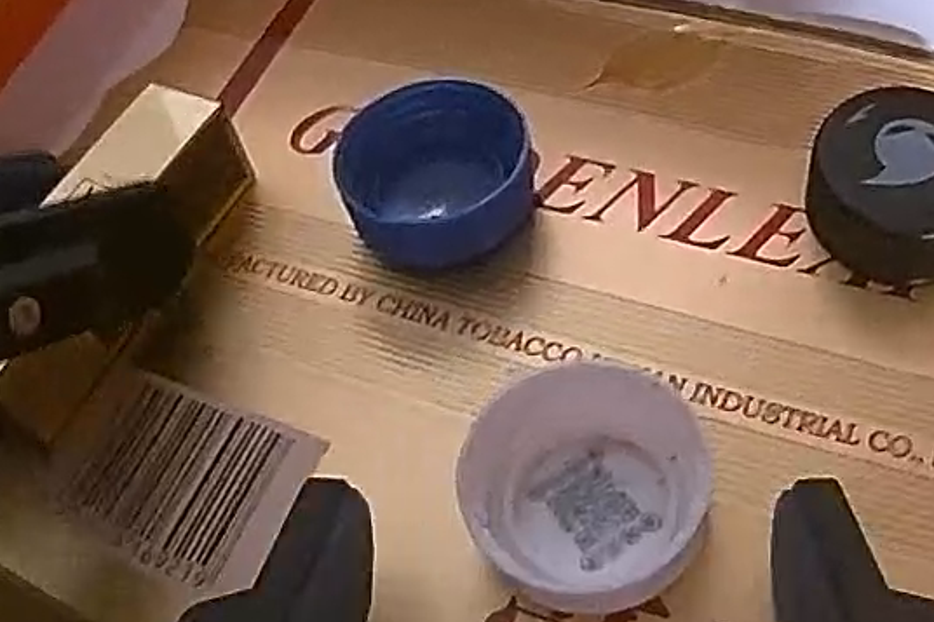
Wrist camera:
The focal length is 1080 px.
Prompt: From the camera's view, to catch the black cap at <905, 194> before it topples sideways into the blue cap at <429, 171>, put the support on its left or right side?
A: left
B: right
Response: A: left

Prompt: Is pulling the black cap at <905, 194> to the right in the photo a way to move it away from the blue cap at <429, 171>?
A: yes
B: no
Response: A: yes

